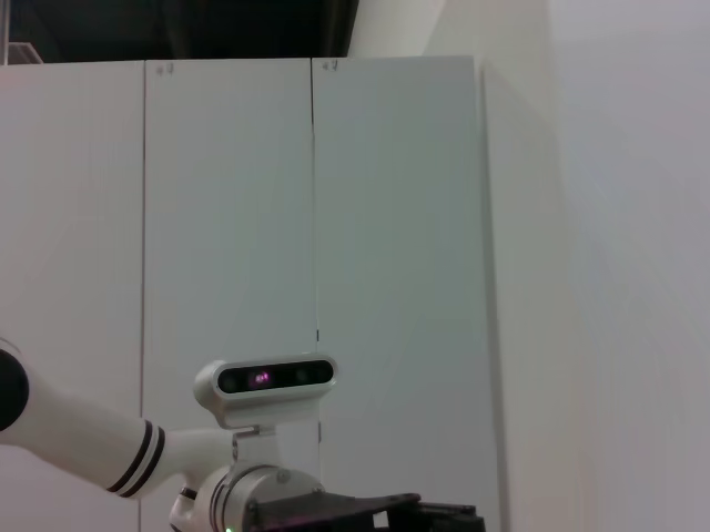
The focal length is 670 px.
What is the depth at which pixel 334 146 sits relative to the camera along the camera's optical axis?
1.160 meters

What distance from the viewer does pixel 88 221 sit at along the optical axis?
1.134 meters

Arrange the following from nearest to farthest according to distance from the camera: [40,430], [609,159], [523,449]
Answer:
1. [40,430]
2. [609,159]
3. [523,449]

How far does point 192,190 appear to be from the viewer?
3.746 feet

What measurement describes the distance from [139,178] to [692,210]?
0.866m

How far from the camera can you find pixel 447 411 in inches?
42.49

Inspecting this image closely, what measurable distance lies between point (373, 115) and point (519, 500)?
679 mm

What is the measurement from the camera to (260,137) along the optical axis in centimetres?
116.2

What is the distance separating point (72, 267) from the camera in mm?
1119

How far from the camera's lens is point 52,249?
1123mm

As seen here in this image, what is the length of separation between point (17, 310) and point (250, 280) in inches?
14.86

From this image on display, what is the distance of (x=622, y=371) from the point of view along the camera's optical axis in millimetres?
763

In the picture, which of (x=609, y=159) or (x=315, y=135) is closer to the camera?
(x=609, y=159)

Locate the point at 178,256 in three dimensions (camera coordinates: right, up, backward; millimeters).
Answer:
(-307, 20, -1118)

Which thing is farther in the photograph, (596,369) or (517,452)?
(517,452)

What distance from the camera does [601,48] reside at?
0.784 m

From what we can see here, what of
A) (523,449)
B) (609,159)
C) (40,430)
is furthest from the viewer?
(523,449)

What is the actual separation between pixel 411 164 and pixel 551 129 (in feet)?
0.976

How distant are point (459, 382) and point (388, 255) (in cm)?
23.9

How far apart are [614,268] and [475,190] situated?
0.416m

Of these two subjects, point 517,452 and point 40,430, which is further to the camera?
point 517,452

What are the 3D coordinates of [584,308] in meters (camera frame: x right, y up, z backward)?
(0.276, -0.050, -0.841)

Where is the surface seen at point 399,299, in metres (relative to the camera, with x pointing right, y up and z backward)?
(0.062, -0.052, -1.109)
